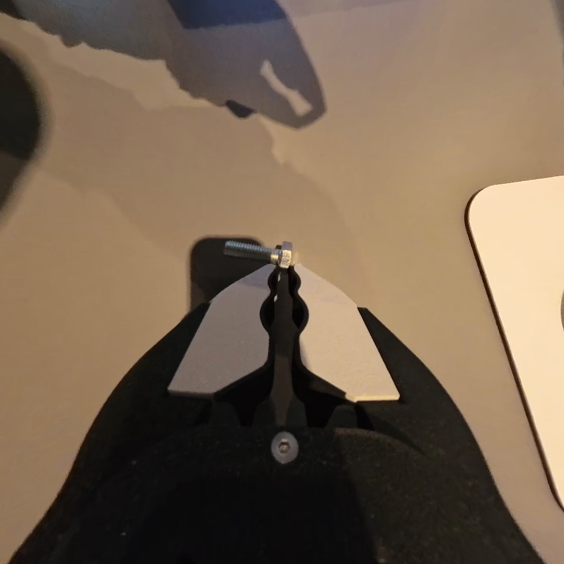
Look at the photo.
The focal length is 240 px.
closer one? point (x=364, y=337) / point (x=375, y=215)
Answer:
point (x=364, y=337)
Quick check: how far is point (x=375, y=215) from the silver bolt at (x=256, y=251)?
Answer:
9.1 cm
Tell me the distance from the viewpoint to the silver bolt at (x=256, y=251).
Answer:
13.8 cm
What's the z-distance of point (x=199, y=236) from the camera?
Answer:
15.3 cm
